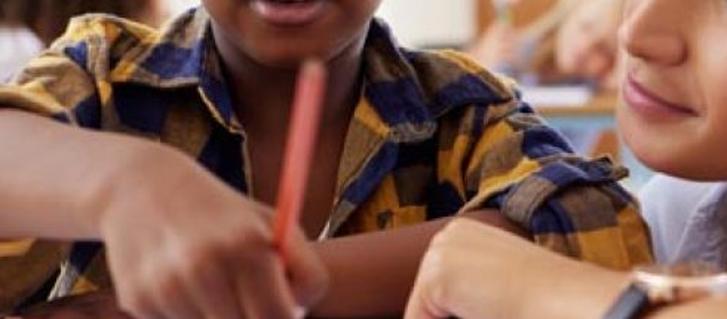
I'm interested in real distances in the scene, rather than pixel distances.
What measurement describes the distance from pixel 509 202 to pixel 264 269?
1.16ft

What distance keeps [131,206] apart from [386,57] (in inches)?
20.9

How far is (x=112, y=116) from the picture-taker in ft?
3.59

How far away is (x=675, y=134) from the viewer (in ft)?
2.86

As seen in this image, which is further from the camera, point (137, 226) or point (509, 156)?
point (509, 156)

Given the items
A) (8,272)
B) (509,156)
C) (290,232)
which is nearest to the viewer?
(290,232)

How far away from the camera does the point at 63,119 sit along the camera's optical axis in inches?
33.0

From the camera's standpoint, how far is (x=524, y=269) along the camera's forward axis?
0.78m

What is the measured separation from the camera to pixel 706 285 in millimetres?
710

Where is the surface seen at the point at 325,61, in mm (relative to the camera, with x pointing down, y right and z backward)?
(-75, -29, -1135)

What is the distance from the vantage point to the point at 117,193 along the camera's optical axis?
691mm

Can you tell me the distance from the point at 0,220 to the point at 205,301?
20 cm

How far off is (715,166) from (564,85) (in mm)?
2835

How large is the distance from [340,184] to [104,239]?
1.49 feet

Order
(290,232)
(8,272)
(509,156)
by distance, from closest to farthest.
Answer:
(290,232) < (8,272) < (509,156)

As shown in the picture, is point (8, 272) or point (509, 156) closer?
point (8, 272)

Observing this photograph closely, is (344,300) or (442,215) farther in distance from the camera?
(442,215)

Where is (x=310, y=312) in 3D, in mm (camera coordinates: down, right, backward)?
(96, -33, -932)

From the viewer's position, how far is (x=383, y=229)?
111 cm

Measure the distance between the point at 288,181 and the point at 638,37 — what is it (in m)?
0.33

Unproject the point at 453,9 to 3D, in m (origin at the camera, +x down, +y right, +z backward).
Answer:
(-0.74, 0.44, -7.28)

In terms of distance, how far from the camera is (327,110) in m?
1.18

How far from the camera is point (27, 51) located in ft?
10.2
